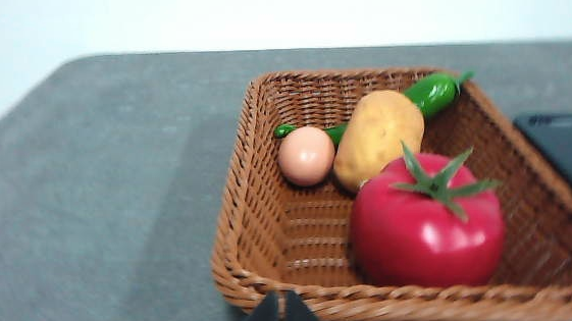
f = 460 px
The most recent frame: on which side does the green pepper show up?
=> Right.
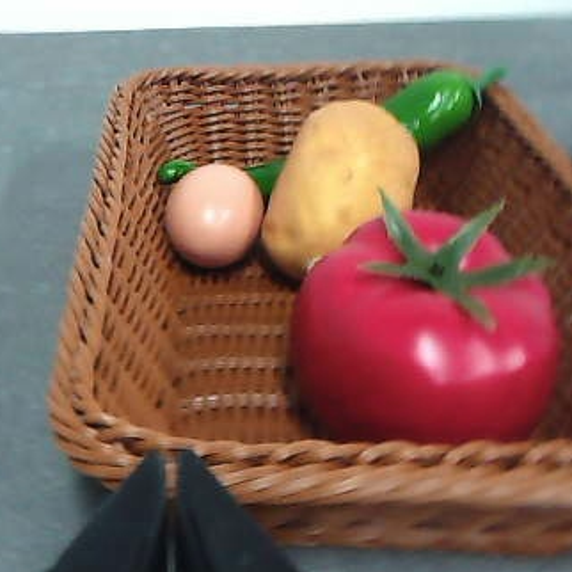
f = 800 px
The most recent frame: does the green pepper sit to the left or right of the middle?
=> Right.
